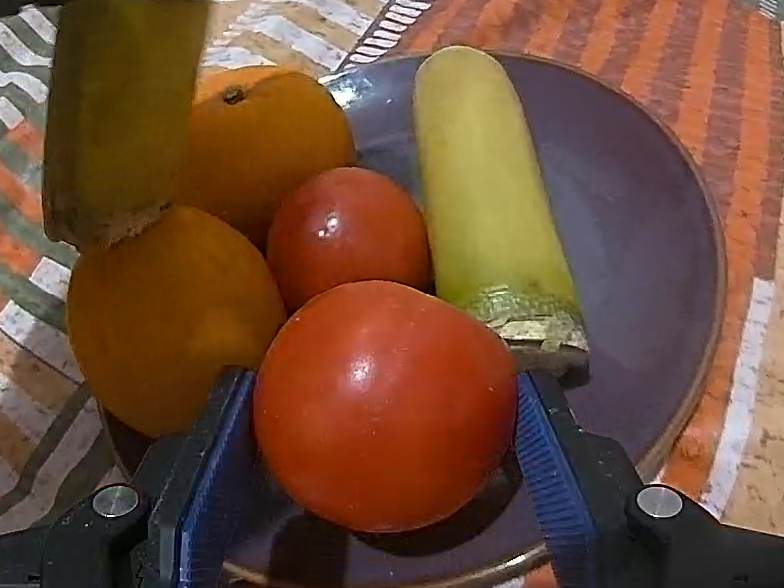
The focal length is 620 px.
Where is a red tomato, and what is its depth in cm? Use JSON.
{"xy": [385, 399], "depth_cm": 9.7}
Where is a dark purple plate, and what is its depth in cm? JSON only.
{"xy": [634, 215], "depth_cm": 16.7}
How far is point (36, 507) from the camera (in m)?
0.155
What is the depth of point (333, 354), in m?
0.102
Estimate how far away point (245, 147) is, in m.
0.176
